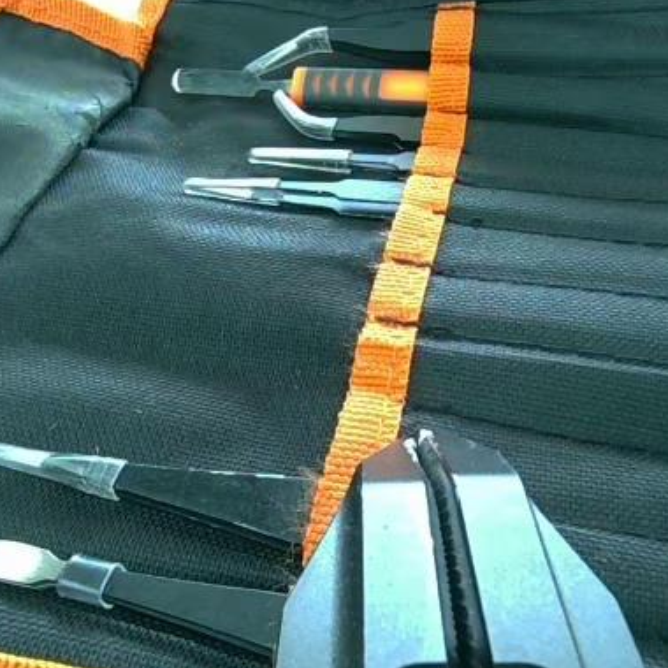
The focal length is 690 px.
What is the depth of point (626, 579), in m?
0.098
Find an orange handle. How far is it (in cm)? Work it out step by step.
Pixel: (378, 90)
Edge pixels: (292, 87), (426, 93)
Span in the image = sqrt((426 - 292)**2 + (93 - 87)**2) = 134 px
Real span ~ 3.3 cm
Distance = focal length * real span / span in the image = 690 * 3.3 / 134 = 17.0 cm
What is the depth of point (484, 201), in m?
0.150
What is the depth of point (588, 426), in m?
0.113
